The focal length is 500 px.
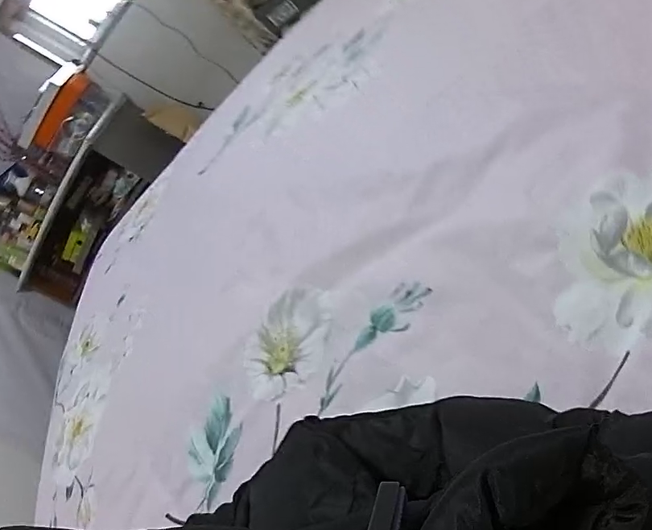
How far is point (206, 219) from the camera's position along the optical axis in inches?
26.77

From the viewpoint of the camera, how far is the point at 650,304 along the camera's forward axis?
17.9 cm

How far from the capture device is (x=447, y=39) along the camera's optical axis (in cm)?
43.9

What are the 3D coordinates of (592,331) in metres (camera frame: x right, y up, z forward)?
(0.117, -0.026, 0.196)

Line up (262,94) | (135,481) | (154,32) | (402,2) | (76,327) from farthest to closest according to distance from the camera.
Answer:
1. (154,32)
2. (76,327)
3. (262,94)
4. (402,2)
5. (135,481)

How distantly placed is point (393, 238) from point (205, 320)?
10.26 inches

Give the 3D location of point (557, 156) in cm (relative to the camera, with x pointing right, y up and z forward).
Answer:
(12.9, 6.8, 26.2)

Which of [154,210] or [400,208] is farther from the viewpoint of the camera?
[154,210]

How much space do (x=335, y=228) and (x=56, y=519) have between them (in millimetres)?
626

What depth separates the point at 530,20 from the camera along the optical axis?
1.174ft

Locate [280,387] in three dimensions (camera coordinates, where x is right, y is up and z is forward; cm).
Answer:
(-3.5, -8.9, 36.4)

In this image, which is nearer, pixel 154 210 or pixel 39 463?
pixel 154 210

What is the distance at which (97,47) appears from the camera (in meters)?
1.684

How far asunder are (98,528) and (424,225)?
1.751 ft

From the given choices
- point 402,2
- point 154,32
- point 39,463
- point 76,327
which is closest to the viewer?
point 402,2

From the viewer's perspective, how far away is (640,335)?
17.7 cm

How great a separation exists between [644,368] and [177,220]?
74.8 centimetres

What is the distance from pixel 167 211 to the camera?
894 mm

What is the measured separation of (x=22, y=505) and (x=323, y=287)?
4.855 feet

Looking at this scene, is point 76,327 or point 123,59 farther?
point 123,59

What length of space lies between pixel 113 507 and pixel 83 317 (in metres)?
0.566

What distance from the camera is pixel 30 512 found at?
124.1cm

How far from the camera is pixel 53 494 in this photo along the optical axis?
666 millimetres
